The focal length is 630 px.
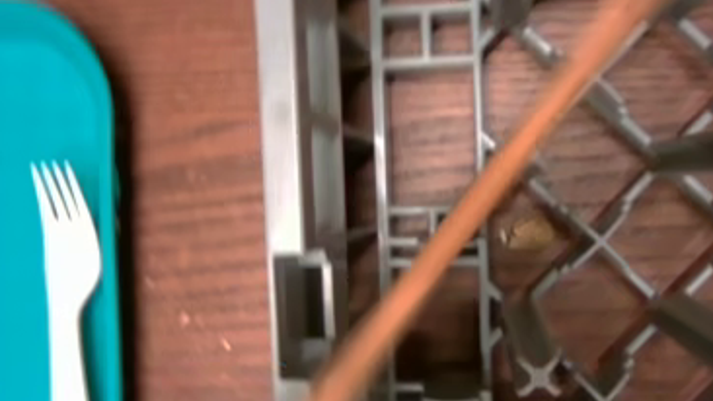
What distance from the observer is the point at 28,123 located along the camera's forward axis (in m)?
0.270

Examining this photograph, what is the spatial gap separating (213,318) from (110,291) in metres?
0.041

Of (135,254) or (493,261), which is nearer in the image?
(493,261)

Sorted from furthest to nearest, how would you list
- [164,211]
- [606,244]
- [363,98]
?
[164,211] → [363,98] → [606,244]

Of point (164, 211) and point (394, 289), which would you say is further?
point (164, 211)

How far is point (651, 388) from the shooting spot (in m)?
0.224

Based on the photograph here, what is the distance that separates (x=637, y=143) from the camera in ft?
0.708

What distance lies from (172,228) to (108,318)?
0.142 ft

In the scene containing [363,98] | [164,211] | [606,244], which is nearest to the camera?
[606,244]

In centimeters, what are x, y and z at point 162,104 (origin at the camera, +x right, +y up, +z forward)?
(-7.8, 3.9, 26.2)

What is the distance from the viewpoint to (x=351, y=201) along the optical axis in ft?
0.779

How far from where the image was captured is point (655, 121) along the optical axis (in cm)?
22.4

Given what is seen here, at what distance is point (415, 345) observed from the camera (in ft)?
0.790

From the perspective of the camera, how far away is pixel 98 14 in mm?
267

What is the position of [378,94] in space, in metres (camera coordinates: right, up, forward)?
(0.008, 0.038, 0.226)

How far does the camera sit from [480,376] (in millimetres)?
229

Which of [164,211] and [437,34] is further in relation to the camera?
[164,211]

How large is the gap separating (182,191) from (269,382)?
0.084 m

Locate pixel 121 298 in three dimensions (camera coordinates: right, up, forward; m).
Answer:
(-0.096, -0.041, 0.267)

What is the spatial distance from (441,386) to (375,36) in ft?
0.421

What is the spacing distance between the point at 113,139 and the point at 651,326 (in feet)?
0.683

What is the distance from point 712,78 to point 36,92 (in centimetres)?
26.4

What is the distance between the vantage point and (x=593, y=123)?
0.228 meters
